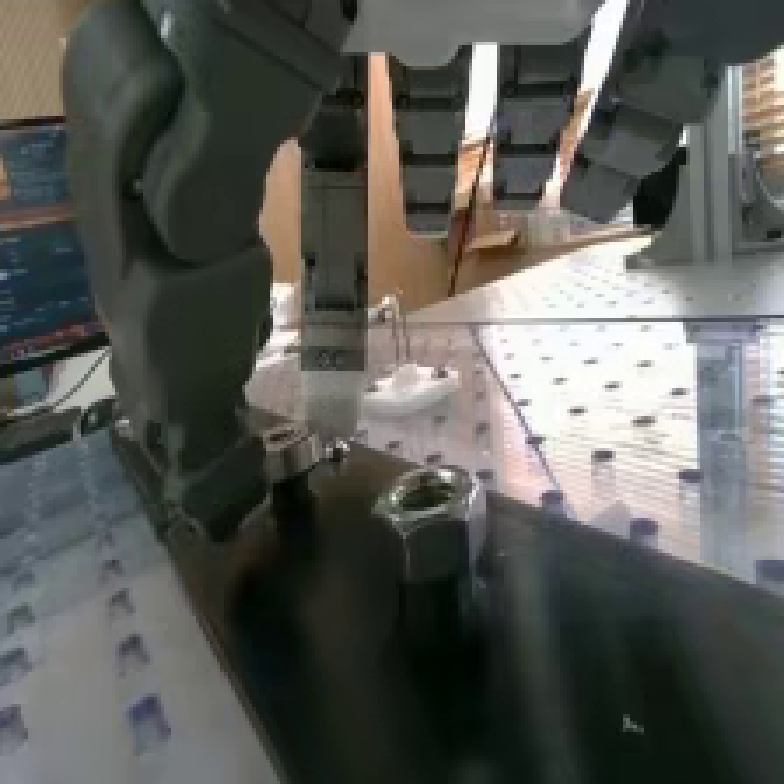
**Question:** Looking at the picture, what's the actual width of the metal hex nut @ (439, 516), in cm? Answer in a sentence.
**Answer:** That'd be about 1.5 cm.

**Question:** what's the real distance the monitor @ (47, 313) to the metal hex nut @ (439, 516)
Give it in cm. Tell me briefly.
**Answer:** Just about 100.1 cm.

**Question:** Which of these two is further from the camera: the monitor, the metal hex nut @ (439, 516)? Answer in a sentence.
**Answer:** The monitor sits farther back.

